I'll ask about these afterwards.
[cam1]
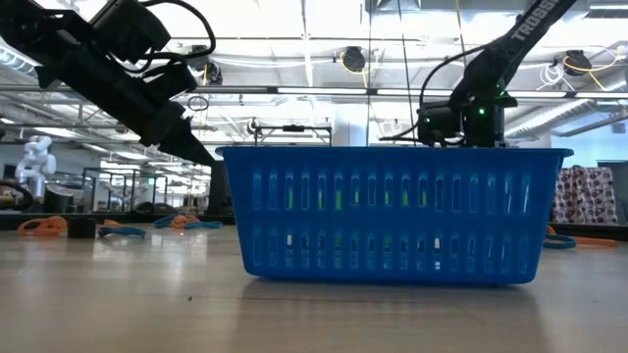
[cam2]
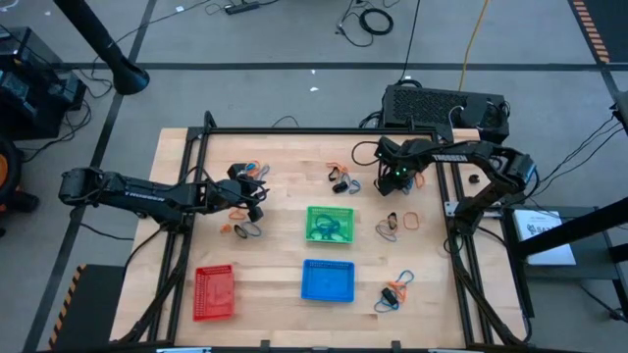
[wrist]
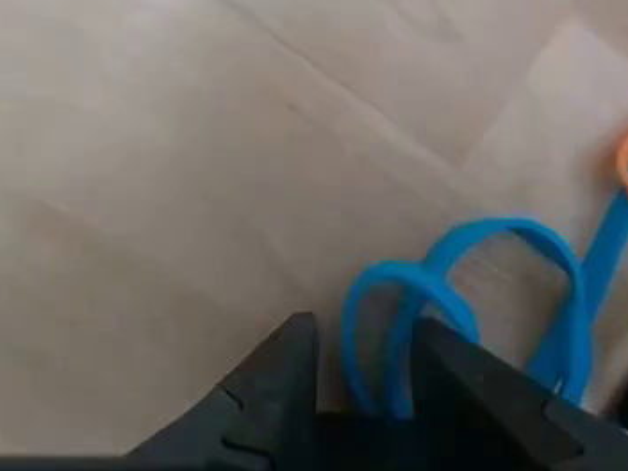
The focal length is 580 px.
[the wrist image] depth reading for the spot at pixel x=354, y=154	105 mm
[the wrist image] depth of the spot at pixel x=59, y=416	113 mm
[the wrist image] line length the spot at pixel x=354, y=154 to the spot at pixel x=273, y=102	17 mm
